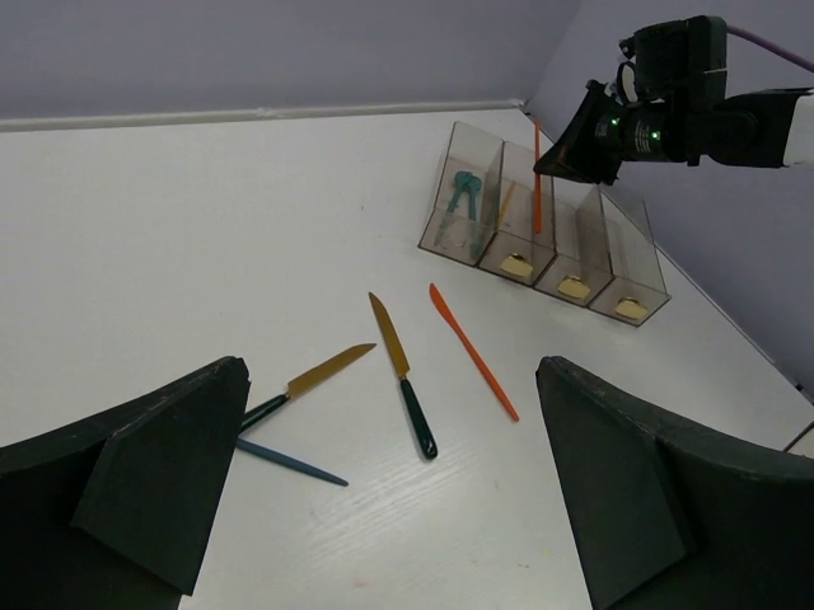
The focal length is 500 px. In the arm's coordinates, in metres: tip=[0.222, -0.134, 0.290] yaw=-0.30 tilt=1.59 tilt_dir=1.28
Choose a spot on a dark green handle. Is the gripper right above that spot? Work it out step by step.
Dark green handle: at (427, 445)
Where the gripper would land: (287, 578)
Error right in the picture: about 0.109 m
Error up in the picture: about 0.115 m
Picture right, in the arm's axes = (cos(yaw), sin(yaw)) = (cos(-0.30), sin(-0.30)) = (0.955, -0.296)
Picture up, in the arm's axes = (-sin(yaw), cos(yaw)) = (0.296, 0.955)
Move = error right * picture right + error up * picture up = 0.109 * (0.955, -0.296) + 0.115 * (0.296, 0.955) = (0.138, 0.078) m
Goal = tip + move = (0.222, -0.134) + (0.138, 0.078) = (0.360, -0.056) m
Distance to move = sqrt(0.138^2 + 0.078^2) = 0.159 m
Lined up (within 0.02 m)? 0.159 >= 0.02, so no
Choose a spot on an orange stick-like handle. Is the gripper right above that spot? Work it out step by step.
Orange stick-like handle: at (436, 298)
Where the gripper would land: (287, 578)
Error right in the picture: about 0.126 m
Error up in the picture: about 0.301 m
Picture right, in the arm's axes = (cos(yaw), sin(yaw)) = (cos(-0.30), sin(-0.30)) = (0.955, -0.296)
Picture up, in the arm's axes = (-sin(yaw), cos(yaw)) = (0.296, 0.955)
Move = error right * picture right + error up * picture up = 0.126 * (0.955, -0.296) + 0.301 * (0.296, 0.955) = (0.209, 0.250) m
Goal = tip + move = (0.222, -0.134) + (0.209, 0.250) = (0.431, 0.116) m
Distance to move = sqrt(0.209^2 + 0.250^2) = 0.326 m
Lined up (within 0.02 m)? 0.326 >= 0.02, so no
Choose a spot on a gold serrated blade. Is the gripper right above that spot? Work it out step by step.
Gold serrated blade: at (386, 324)
Where the gripper would land: (287, 578)
Error right in the picture: about 0.066 m
Error up in the picture: about 0.247 m
Picture right, in the arm's axes = (cos(yaw), sin(yaw)) = (cos(-0.30), sin(-0.30)) = (0.955, -0.296)
Picture up, in the arm's axes = (-sin(yaw), cos(yaw)) = (0.296, 0.955)
Move = error right * picture right + error up * picture up = 0.066 * (0.955, -0.296) + 0.247 * (0.296, 0.955) = (0.136, 0.216) m
Goal = tip + move = (0.222, -0.134) + (0.136, 0.216) = (0.358, 0.082) m
Distance to move = sqrt(0.136^2 + 0.216^2) = 0.255 m
Lined up (within 0.02 m)? 0.255 >= 0.02, so no
